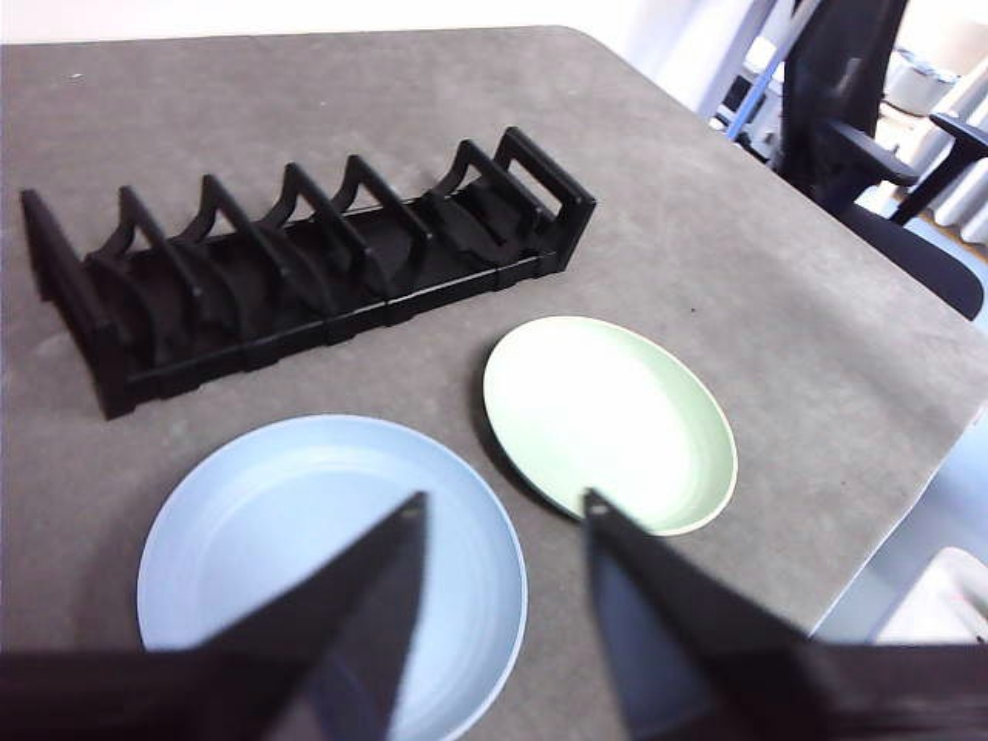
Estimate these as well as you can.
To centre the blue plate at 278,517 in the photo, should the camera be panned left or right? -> Left
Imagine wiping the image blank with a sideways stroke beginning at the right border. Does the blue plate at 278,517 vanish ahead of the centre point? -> No
